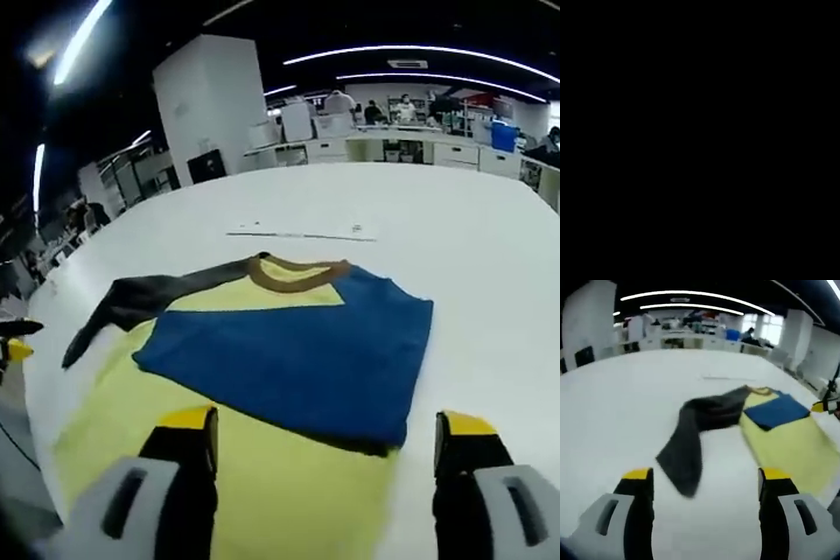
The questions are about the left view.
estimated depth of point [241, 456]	145mm
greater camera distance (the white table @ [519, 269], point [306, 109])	point [306, 109]
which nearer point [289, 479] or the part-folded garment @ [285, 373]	point [289, 479]
